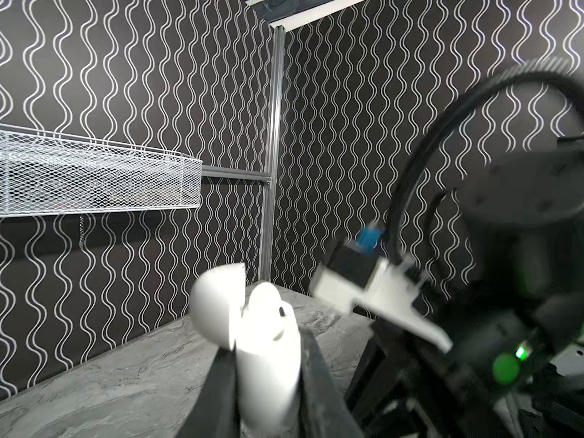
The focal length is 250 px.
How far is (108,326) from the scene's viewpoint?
0.55m

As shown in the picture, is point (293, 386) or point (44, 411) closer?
point (293, 386)

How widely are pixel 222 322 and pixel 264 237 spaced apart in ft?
3.16

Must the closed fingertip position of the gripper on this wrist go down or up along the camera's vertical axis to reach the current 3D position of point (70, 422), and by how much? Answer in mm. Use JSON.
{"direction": "down", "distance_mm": 250}

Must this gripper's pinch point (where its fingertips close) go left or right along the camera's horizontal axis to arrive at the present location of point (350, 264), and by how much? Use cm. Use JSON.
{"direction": "right", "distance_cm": 4.9}

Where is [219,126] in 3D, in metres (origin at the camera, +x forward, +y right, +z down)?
(0.768, -0.238, -0.283)

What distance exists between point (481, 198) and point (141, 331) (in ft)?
2.42

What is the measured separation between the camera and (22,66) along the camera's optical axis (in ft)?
1.22

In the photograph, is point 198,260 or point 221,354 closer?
point 221,354

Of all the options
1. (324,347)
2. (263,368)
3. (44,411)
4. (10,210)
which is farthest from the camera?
(324,347)

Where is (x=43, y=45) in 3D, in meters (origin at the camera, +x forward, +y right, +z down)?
(0.390, -0.451, -0.294)

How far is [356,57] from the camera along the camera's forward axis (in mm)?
798

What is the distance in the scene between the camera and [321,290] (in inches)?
6.85

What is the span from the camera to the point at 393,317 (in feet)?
0.57

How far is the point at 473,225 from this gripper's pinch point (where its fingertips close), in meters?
0.14

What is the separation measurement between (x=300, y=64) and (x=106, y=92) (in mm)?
679

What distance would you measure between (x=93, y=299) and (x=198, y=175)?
1.126 feet

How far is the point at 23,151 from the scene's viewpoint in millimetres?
296

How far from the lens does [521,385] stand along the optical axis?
0.17 meters

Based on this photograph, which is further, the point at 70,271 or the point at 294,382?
the point at 70,271

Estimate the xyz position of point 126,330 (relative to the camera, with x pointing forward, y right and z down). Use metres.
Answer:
(0.584, -0.409, 0.256)

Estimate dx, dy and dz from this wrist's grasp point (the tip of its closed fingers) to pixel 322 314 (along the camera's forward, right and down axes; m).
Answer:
(0.691, 0.100, 0.229)

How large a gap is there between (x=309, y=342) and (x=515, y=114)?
80.0 cm

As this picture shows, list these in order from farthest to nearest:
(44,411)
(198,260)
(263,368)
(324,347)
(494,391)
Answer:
(198,260) > (324,347) > (44,411) > (494,391) > (263,368)

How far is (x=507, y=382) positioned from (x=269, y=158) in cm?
91.6

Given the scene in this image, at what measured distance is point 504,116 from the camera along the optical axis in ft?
2.08

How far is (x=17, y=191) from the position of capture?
29.8 centimetres
